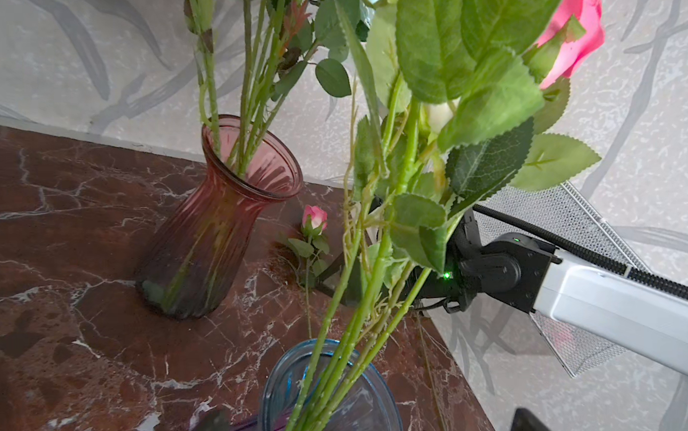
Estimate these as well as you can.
[INFO] true distance the point at (589, 317) to the point at (410, 206): 10.4 in
[INFO] the point at (162, 328) depth (from camera): 15.4 in
[INFO] the point at (21, 109) camera depth: 18.6 in
[INFO] camera range to the point at (170, 235): 14.7 in
[INFO] depth difference (the point at (589, 317) farther than the point at (410, 206)): 5.9 in
